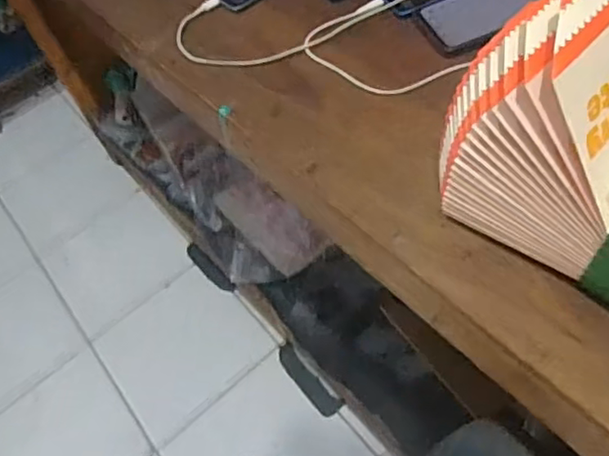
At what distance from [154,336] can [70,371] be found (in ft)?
0.61

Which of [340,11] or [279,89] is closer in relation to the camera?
[279,89]

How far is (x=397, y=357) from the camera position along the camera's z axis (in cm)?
108.6

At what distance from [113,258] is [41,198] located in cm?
38.1

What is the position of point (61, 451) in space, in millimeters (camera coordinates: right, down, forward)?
(-497, 452, 1370)

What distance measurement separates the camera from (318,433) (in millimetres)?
1226

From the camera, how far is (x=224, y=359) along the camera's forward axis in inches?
61.12

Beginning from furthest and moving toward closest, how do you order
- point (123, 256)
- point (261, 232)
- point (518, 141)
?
1. point (123, 256)
2. point (261, 232)
3. point (518, 141)

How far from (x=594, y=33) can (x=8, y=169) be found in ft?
6.08

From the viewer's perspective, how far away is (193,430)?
127.9 centimetres

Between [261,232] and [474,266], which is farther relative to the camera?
[261,232]

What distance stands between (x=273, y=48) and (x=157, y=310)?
98.0 centimetres

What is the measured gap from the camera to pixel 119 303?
1469 mm

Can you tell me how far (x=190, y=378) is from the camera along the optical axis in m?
1.52

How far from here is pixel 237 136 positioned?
59.8 centimetres

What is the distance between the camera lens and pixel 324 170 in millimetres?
532

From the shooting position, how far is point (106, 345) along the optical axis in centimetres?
144.8

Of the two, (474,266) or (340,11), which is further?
(340,11)

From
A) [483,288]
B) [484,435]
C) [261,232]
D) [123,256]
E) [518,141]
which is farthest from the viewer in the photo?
[123,256]

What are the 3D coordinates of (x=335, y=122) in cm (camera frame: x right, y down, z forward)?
(2.9, -9.8, 55.8)

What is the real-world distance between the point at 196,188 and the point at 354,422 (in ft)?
1.83

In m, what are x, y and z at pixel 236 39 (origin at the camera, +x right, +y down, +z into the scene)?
(-0.072, -0.203, 0.645)

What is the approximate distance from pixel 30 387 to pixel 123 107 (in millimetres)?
657
